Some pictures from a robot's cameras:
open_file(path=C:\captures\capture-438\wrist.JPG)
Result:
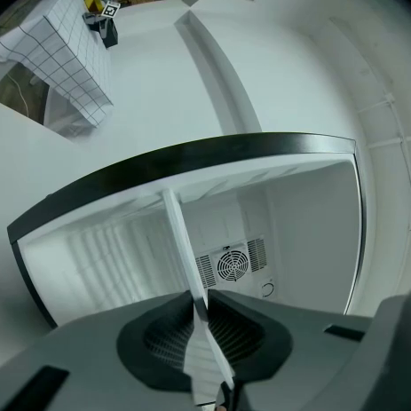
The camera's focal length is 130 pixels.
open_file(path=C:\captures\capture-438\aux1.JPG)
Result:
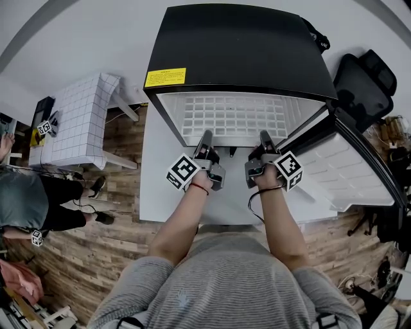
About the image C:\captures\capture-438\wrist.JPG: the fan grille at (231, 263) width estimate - 84 mm.
